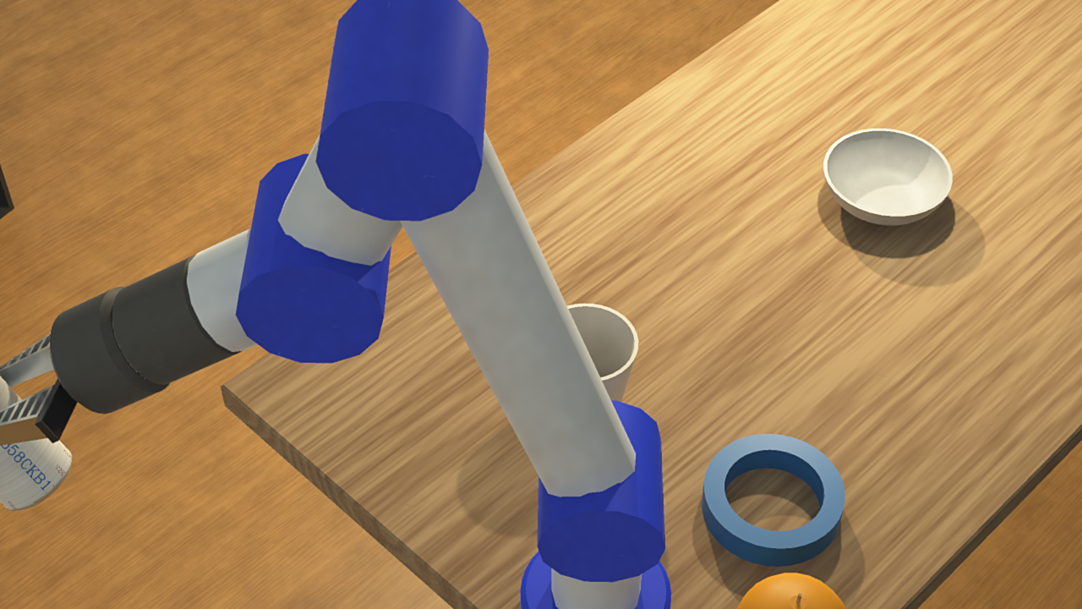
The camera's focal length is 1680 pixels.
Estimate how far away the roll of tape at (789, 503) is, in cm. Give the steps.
True span: about 10.6 cm
Edges: (703, 484), (841, 515)
Span in pixels = sqrt((841 - 703)^2 + (515 - 484)^2) = 141 px
Depth = focal length * true span / span in pixels = 1680 * 10.6 / 141 = 126.3 cm
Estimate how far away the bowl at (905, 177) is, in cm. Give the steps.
True span: about 11.2 cm
Edges: (825, 177), (952, 177)
Span in pixels = 952 - 825 = 127 px
Depth = focal length * true span / span in pixels = 1680 * 11.2 / 127 = 148.2 cm
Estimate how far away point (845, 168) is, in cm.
153.2
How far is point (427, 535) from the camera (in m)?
1.275
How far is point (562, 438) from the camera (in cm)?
102.2
